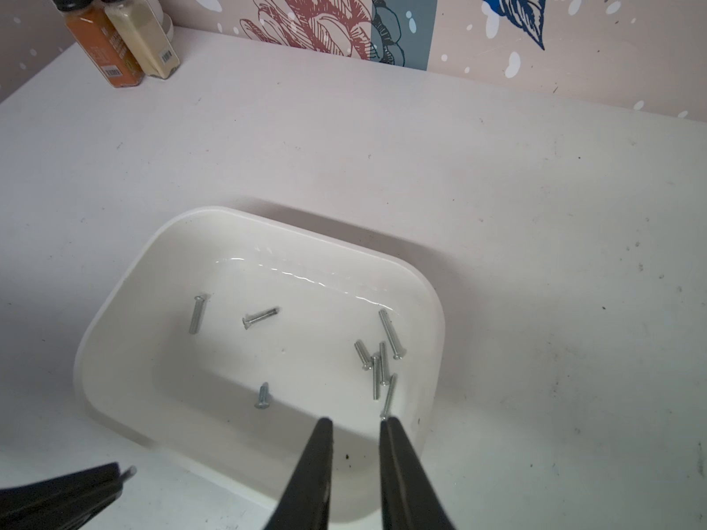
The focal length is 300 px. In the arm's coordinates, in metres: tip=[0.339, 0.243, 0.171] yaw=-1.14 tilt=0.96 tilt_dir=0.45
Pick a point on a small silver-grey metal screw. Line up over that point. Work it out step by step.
Small silver-grey metal screw: pixel (251, 319)
Where the gripper would land: (359, 434)
Gap right in the picture ~ -0.102 m
Gap up in the picture ~ 0.087 m
Picture right, in the arm's axes = (cos(yaw), sin(yaw)) = (cos(-1.14), sin(-1.14)) = (0.418, -0.909)
Picture up, in the arm's axes = (-sin(yaw), cos(yaw)) = (0.909, 0.418)
Move = gap right * picture right + gap up * picture up = -0.102 * (0.418, -0.909) + 0.087 * (0.909, 0.418) = (0.036, 0.129) m
Target = tip + move = (0.339, 0.243) + (0.036, 0.129) = (0.375, 0.372) m
Distance to move = sqrt(0.036**2 + 0.129**2) = 0.134 m
Lined up before the move (within 0.02 m)? 0.134 >= 0.02, so no
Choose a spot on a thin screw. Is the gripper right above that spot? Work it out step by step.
Thin screw: pixel (398, 348)
Where the gripper would land: (359, 434)
Gap right in the picture ~ 0.035 m
Gap up in the picture ~ 0.063 m
Picture right, in the arm's axes = (cos(yaw), sin(yaw)) = (cos(-1.14), sin(-1.14)) = (0.418, -0.909)
Picture up, in the arm's axes = (-sin(yaw), cos(yaw)) = (0.909, 0.418)
Move = gap right * picture right + gap up * picture up = 0.035 * (0.418, -0.909) + 0.063 * (0.909, 0.418) = (0.072, -0.005) m
Target = tip + move = (0.339, 0.243) + (0.072, -0.005) = (0.411, 0.238) m
Distance to move = sqrt(0.072**2 + (-0.005)**2) = 0.072 m
Lined up (within 0.02 m)? 0.072 >= 0.02, so no
